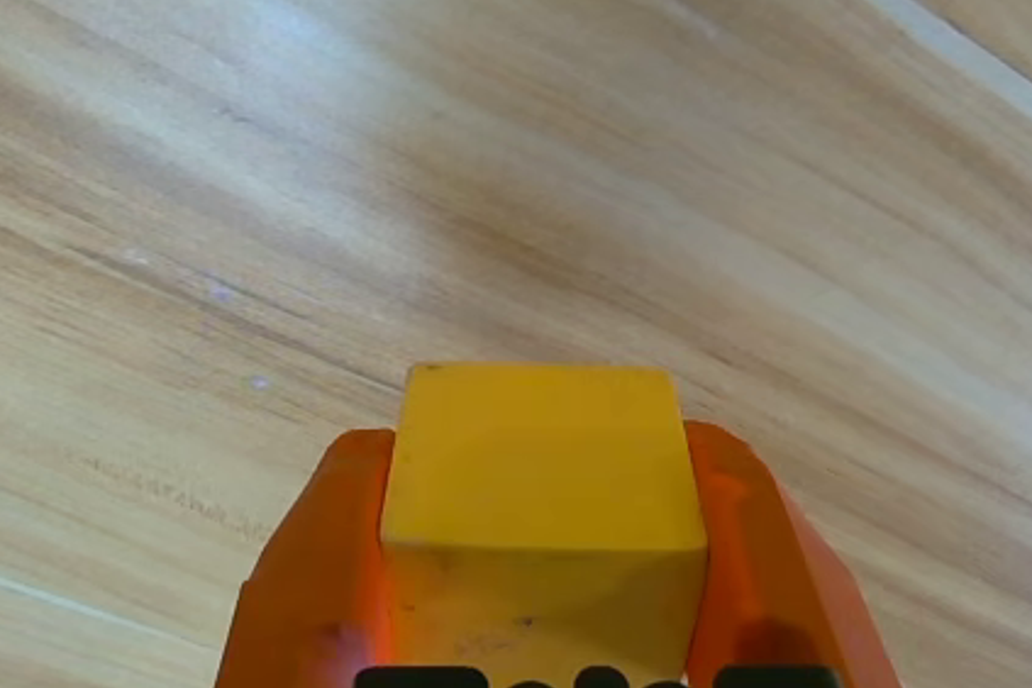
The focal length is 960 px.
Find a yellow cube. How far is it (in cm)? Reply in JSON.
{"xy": [545, 530], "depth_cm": 12.0}
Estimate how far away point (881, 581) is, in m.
0.260
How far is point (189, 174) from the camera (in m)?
0.192
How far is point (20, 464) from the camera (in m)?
0.225
